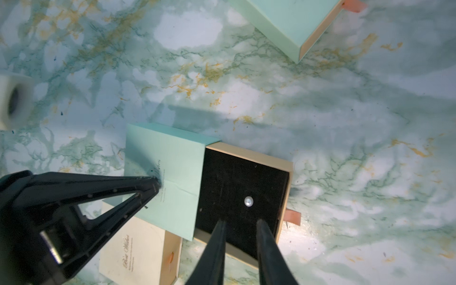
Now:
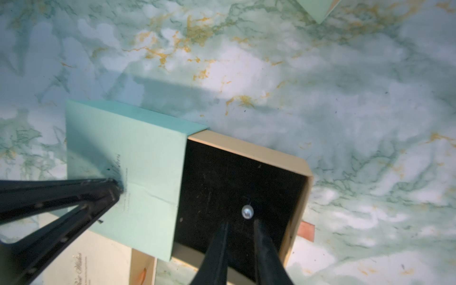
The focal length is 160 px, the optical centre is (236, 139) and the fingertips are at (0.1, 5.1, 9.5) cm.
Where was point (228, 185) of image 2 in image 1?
[234, 182]
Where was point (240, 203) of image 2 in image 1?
[243, 195]
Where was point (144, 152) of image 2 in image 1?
[176, 158]
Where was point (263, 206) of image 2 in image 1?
[260, 197]
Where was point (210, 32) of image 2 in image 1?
[221, 73]
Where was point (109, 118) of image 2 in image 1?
[153, 135]
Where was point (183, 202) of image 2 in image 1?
[202, 195]
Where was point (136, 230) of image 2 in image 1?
[169, 215]
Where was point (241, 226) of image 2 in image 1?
[245, 213]
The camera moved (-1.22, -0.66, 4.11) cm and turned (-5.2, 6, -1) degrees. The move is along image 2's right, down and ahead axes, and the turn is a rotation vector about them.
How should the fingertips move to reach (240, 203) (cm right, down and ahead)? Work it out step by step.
In image 1: (243, 195)
Lens distortion: small
Corrected for the turn = (243, 195) rotated by (5.2, -6, 1) degrees = (225, 179)
Parallax in y = 179 - 203 = -24 px
Pixels from centre = 179 - 139 = 40 px
Depth = (focal length * move down - pixels from centre * move ahead) / parallax = (160 * (-0.66) - 40 * 4.11) / (-24) = (-105.6 - 164.4) / (-24) = -270 / (-24) = 11.2 cm
Right of the camera: about 0.3 cm
Down from the camera: about 4.2 cm
Offset = (right, down, depth) - fingertips = (0.3, 4.2, 11.2) - (0.1, 5.1, 9.5) = (0.2, -0.9, 1.7) cm
Between the fingers? no
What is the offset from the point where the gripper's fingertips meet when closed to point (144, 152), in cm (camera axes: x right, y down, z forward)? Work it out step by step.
In image 1: (176, 158)
Lens distortion: small
Corrected for the turn = (176, 158) rotated by (5.2, -6, 1) degrees = (156, 143)
Parallax in x = 156 - 144 = 12 px
Pixels from centre = 156 - 236 = -80 px
Depth = (focal length * move right - pixels from centre * move ahead) / parallax = (160 * (-1.22) - (-80) * 4.11) / 12 = (-195.2 - (-328.8)) / 12 = 133.6 / 12 = 11.1 cm
Right of the camera = (x - centre x) * depth / focal length = (144 - 236) * 11.1 / 160 = -6.4 cm
Down from the camera = (y - centre y) * depth / focal length = (152 - 139) * 11.1 / 160 = 0.9 cm
Offset = (right, down, depth) - fingertips = (-6.4, 0.9, 11.1) - (0.1, 5.1, 9.5) = (-6.5, -4.2, 1.6) cm
Between the fingers? no
